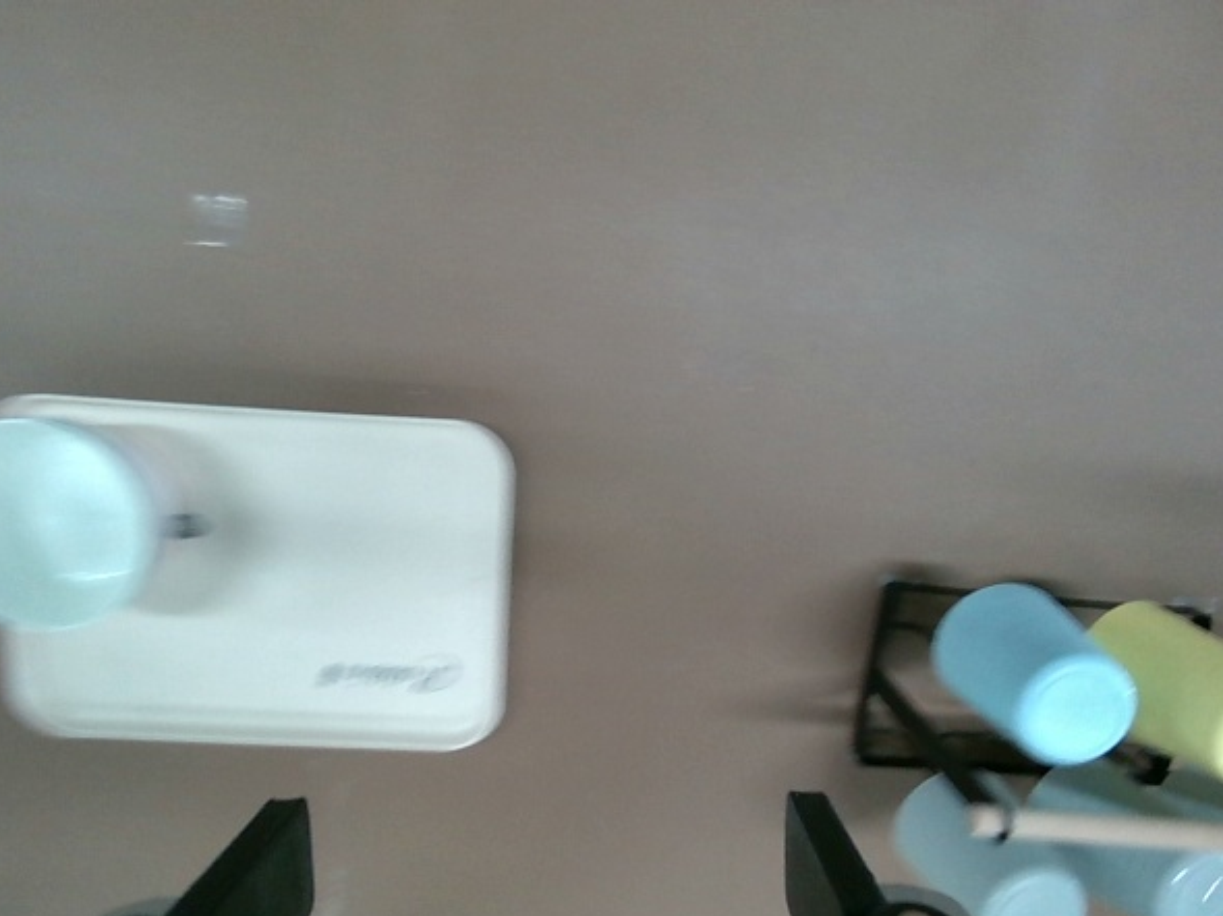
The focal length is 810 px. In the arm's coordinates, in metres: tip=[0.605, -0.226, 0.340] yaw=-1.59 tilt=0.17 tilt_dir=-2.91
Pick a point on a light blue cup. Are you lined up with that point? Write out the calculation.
Light blue cup: at (1014, 653)
Going straight down, the gripper lands at: (561, 464)
Error right in the picture ≈ 0.230 m
Error up in the picture ≈ -0.078 m
Picture right, in the arm's axes = (cos(yaw), sin(yaw)) = (cos(-1.59), sin(-1.59)) = (-0.019, -1.000)
Picture up, in the arm's axes = (-sin(yaw), cos(yaw)) = (1.000, -0.019)
Move = error right × picture right + error up × picture up = 0.230 × (-0.019, -1.000) + (-0.078) × (1.000, -0.019) = (-0.082, -0.229) m
New position = tip + move = (0.605, -0.226) + (-0.082, -0.229) = (0.523, -0.455) m
Distance to move = √((-0.082)² + (-0.229)²) = 0.243 m
Lined up (within 0.02 m)? 0.243 ≥ 0.02, so no
